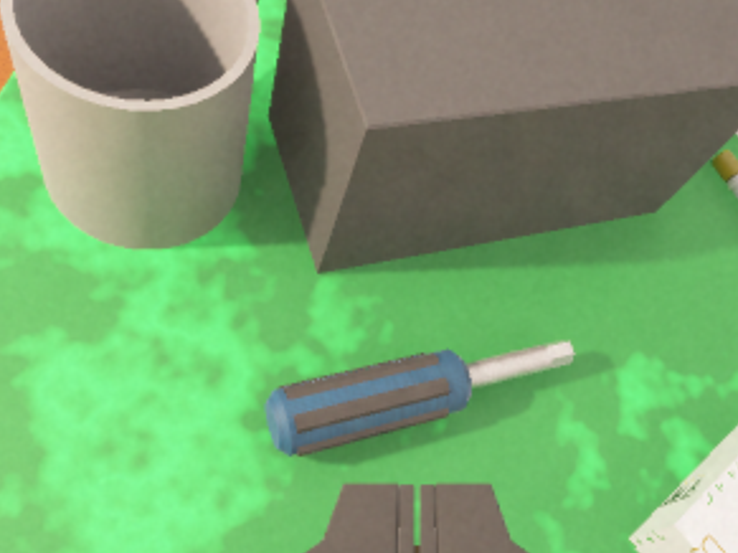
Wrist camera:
[INFO] the spot at pixel (615, 209) depth estimate (inches): 13
[INFO] estimated depth of the mug located at (138, 44) (inches): 11
[INFO] the screwdriver located at (391, 396) depth estimate (inches): 10
[INFO] the spot at pixel (95, 518) camera depth (inches): 9
